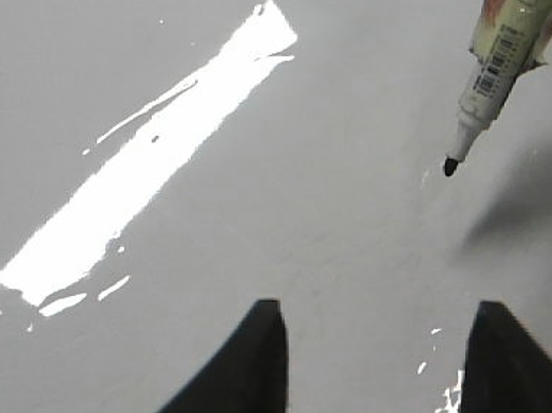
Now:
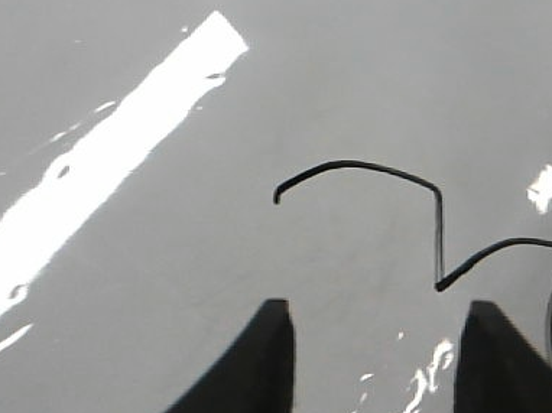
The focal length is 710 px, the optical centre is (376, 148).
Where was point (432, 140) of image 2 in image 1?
hidden
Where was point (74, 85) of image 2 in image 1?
[160, 62]
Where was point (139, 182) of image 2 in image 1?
[220, 151]
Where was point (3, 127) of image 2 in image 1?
[97, 100]
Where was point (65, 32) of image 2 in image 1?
[151, 13]
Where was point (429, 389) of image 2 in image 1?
hidden
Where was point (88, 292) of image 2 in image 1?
[177, 250]
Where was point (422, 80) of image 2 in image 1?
hidden
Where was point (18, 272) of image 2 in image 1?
[113, 230]
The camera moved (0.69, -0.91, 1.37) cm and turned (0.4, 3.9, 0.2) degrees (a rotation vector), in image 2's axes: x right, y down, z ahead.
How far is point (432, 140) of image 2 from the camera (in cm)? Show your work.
In image 1: hidden, so can't triangulate
Depth ≈ 29.3 cm
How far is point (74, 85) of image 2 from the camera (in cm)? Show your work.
In image 1: (160, 62)
Lens distortion: small
With the camera's turn undone = (160, 62) rotated by (-0.4, -3.9, -0.2) degrees = (106, 66)
Parallax in x = 106 - 74 = 32 px
Pixels from centre = 106 - 376 = -270 px
Depth = (focal length · move right - pixels from centre · move ahead) / parallax = (710 · 0.69 - (-270) · 1.37) / 32 = (489.9 - (-369.9)) / 32 = 859.8 / 32 = 26.9 cm
